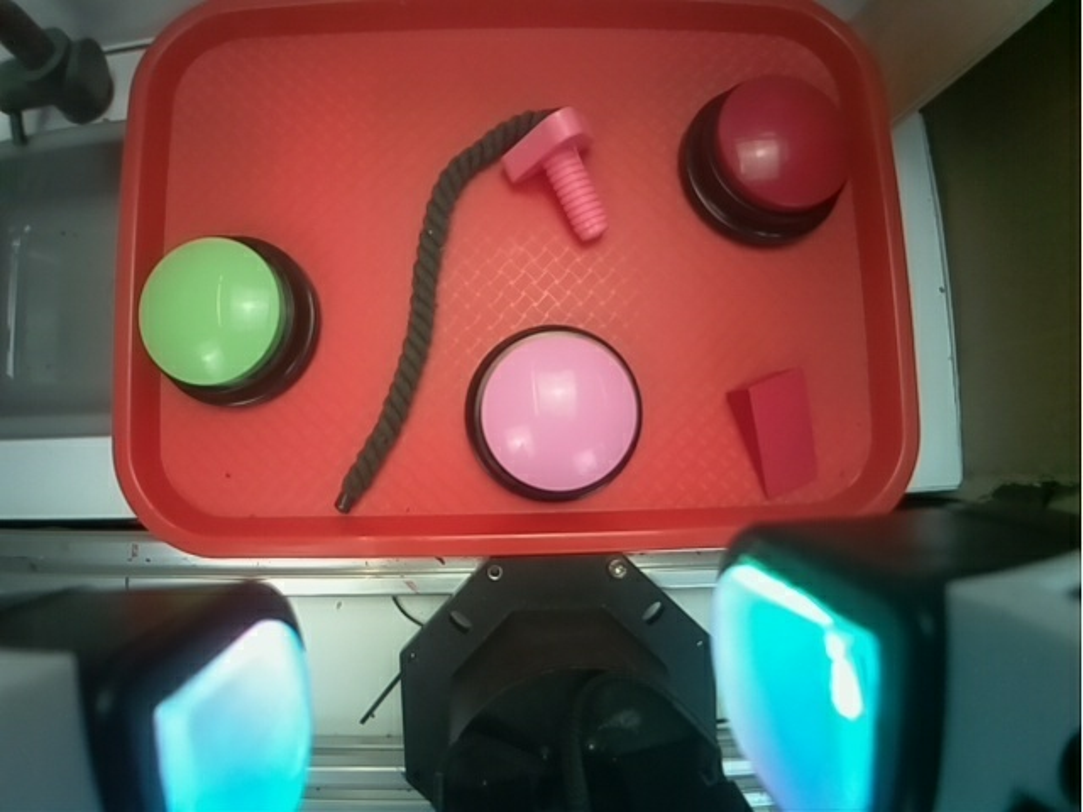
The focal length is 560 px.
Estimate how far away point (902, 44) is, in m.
0.262
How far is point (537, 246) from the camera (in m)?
0.291
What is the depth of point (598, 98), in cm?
29.6
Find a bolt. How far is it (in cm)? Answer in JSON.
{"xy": [550, 148], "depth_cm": 26.0}
